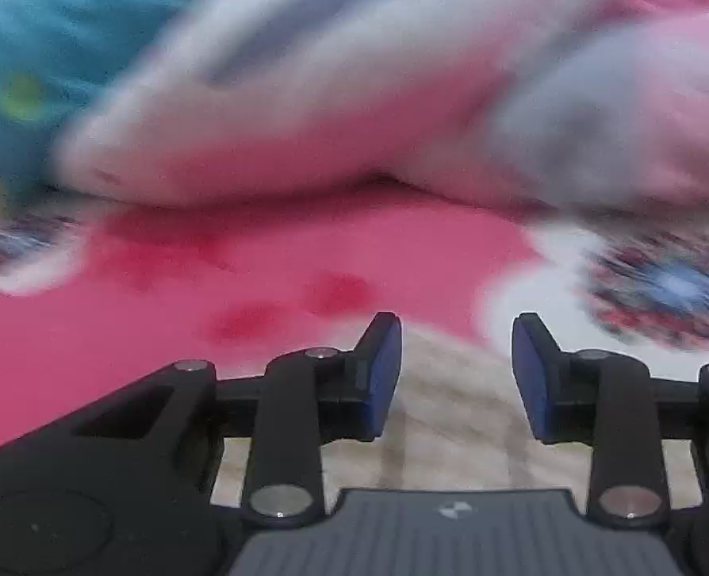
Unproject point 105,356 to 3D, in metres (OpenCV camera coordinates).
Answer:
(-0.153, 0.045, 0.341)

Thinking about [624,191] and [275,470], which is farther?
[624,191]

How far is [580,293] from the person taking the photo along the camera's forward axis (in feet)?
1.062

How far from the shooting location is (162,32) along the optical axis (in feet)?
1.589

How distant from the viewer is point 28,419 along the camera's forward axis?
29.7 centimetres

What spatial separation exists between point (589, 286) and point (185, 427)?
296 mm

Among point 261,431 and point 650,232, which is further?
point 650,232

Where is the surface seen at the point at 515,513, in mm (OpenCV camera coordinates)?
(16, 24, 57)

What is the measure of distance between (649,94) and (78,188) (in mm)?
479

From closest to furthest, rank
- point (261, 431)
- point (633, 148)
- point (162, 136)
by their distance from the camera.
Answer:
1. point (261, 431)
2. point (633, 148)
3. point (162, 136)

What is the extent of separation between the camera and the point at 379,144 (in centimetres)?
43.3

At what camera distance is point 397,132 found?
0.423 meters

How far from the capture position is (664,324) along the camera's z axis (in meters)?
0.284

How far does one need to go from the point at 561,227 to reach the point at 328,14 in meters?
0.214

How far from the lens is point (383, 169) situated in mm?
464

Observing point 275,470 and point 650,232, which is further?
point 650,232

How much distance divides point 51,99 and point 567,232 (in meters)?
0.462

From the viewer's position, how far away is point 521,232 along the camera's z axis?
0.389 metres

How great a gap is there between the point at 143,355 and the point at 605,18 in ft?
1.254

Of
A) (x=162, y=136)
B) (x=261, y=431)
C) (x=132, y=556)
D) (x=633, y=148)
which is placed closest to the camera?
(x=132, y=556)

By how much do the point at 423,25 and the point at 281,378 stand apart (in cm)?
33.2

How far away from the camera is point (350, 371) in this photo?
0.329 ft

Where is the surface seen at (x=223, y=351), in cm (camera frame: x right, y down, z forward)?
(-7.6, 3.7, 33.5)
